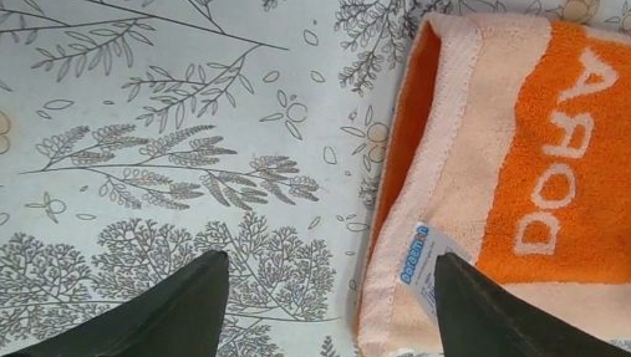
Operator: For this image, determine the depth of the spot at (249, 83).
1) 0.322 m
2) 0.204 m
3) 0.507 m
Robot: 2)
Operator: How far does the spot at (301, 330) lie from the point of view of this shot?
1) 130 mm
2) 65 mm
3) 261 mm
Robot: 3)
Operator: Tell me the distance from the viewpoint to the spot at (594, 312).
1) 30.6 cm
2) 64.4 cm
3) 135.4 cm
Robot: 1)
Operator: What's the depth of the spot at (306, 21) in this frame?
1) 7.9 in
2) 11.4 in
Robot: 1)
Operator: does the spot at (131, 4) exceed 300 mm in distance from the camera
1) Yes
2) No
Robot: 2)
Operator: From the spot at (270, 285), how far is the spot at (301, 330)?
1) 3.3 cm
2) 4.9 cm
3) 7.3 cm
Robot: 1)
